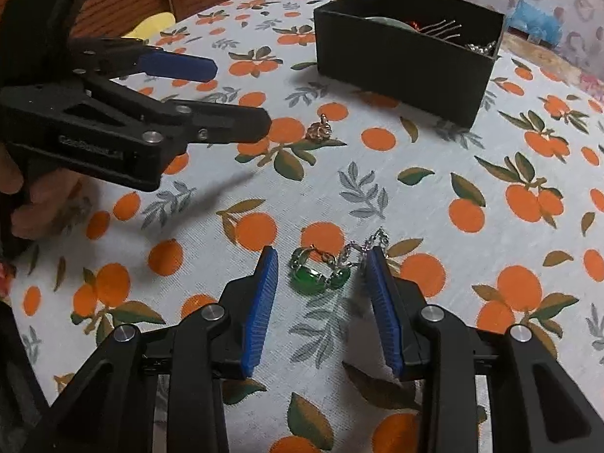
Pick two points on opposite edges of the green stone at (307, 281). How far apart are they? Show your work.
Physical span ≈ 1.6 cm
Edges: (292, 273), (323, 290)
Apparent span = √((323 − 292)² + (290 − 273)²) = 35 px
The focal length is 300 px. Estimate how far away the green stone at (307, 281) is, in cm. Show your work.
Distance from the camera = focal length × physical span ÷ apparent span = 300 × 1.6 ÷ 35 = 13.7 cm
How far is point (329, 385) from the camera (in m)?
0.099
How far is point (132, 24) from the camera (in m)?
0.677
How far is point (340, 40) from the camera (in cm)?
19.7
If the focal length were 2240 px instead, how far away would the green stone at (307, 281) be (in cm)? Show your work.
Distance from the camera = focal length × physical span ÷ apparent span = 2240 × 1.6 ÷ 35 = 102.4 cm
